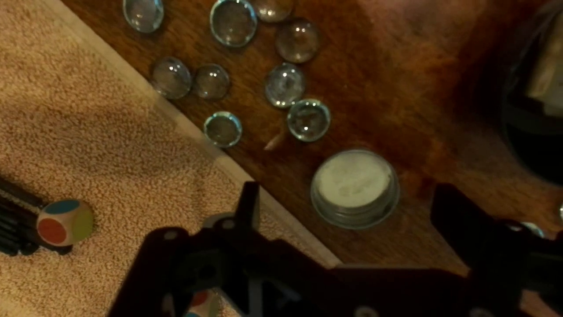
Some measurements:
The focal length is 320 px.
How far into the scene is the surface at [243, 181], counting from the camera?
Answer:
17.6 cm
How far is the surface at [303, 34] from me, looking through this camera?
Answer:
14.7 cm
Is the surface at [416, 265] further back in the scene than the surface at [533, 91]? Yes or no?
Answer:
yes
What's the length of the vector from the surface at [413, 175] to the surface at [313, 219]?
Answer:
5.8 cm
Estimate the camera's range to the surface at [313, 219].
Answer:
18.2 cm
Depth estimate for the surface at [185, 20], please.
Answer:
15.0 cm
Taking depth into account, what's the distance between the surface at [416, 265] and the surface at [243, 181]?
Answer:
11.1 cm
